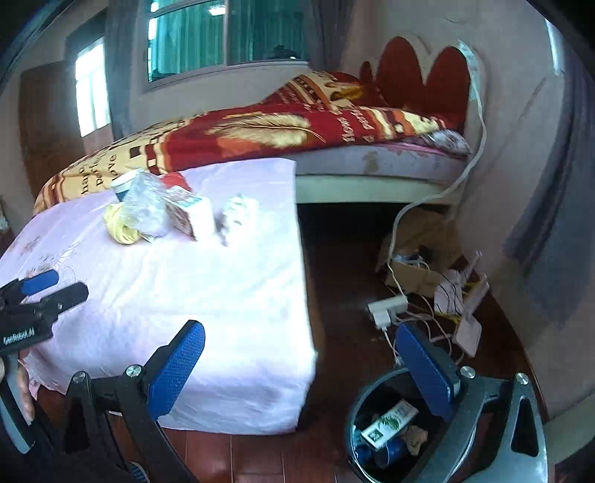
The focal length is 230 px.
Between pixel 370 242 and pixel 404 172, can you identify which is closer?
pixel 404 172

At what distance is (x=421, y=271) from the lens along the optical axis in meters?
0.712

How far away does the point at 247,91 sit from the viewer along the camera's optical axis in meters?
1.553

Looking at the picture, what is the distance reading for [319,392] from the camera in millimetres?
521

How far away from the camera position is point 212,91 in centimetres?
149.9

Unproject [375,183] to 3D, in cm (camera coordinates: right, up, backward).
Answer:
(25.0, 24.3, -70.8)

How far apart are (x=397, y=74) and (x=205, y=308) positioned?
1.517m

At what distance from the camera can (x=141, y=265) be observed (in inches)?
9.70

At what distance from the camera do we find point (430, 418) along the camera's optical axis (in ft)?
1.135

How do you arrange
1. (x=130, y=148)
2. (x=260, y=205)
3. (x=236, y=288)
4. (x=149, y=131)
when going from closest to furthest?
(x=236, y=288)
(x=260, y=205)
(x=130, y=148)
(x=149, y=131)

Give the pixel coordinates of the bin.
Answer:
(367, 416)

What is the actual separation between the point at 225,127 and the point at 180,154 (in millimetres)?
154

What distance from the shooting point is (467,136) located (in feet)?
2.007

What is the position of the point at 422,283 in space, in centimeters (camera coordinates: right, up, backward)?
(43.5, -9.5, -72.6)

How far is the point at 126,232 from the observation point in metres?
0.274

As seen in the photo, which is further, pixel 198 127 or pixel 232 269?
pixel 198 127

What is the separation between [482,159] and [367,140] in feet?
1.660

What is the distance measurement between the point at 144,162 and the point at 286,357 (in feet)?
2.279
